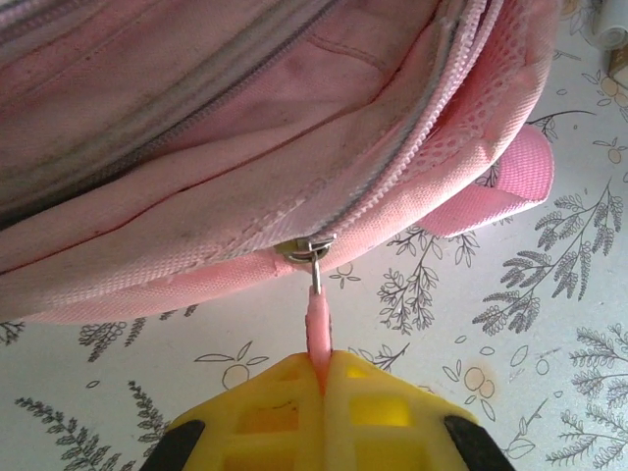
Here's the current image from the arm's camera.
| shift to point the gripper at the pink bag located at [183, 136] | 4.5 centimetres left / 4.7 centimetres up |
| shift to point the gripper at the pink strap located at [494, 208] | 6.2 centimetres right / 2.0 centimetres up |
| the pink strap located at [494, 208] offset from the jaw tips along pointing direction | 6.0 centimetres |
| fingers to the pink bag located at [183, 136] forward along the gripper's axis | 5.4 centimetres |
